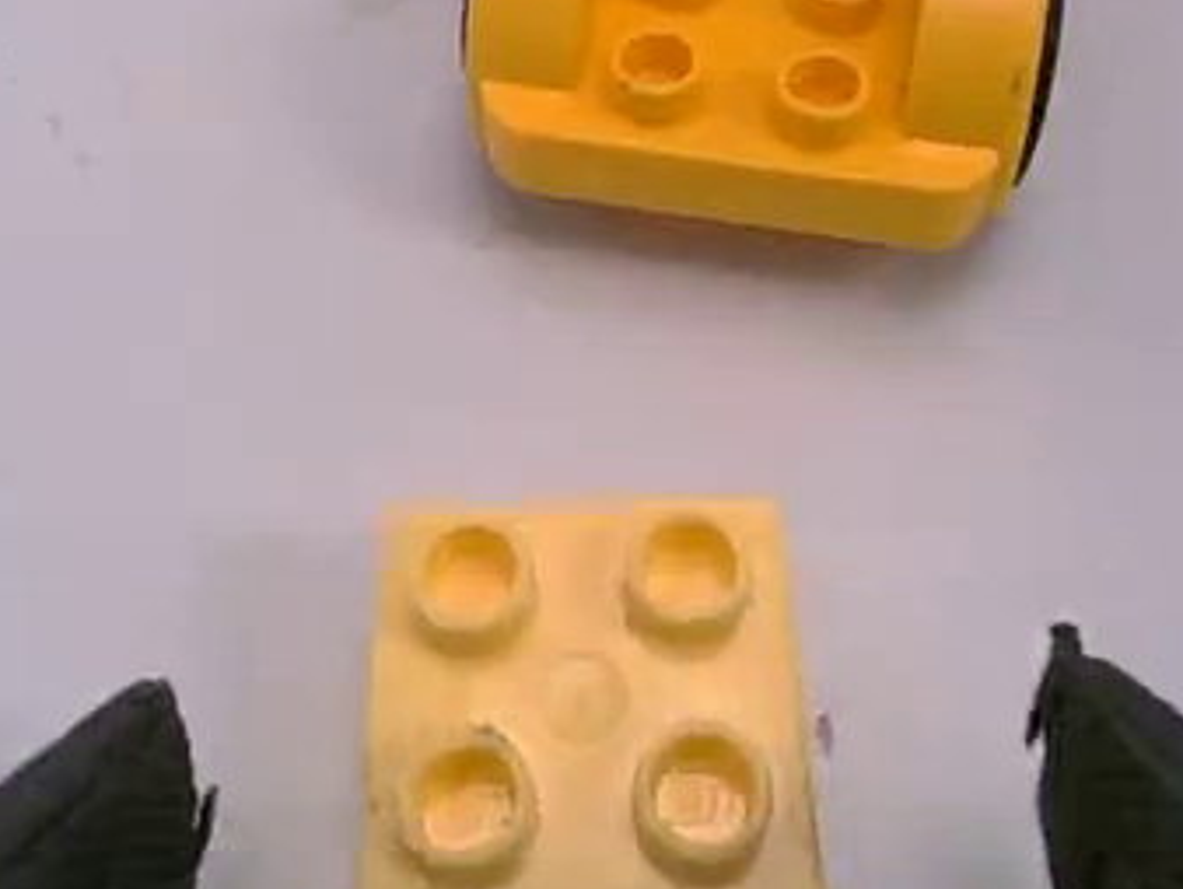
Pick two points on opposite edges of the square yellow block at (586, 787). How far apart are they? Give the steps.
Physical size ~ 3.2 cm
Opposite edges: (365, 787), (813, 787)
Size in the image = 813 - 365 = 448 px
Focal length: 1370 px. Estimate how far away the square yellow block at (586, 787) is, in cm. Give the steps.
Depth = focal length * physical size / size in the image = 1370 * 3.2 / 448 = 9.8 cm
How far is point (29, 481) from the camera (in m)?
0.135
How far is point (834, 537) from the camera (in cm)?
13.0
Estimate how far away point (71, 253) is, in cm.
15.1
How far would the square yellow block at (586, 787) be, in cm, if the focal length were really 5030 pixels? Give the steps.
Depth = focal length * physical size / size in the image = 5030 * 3.2 / 448 = 35.9 cm
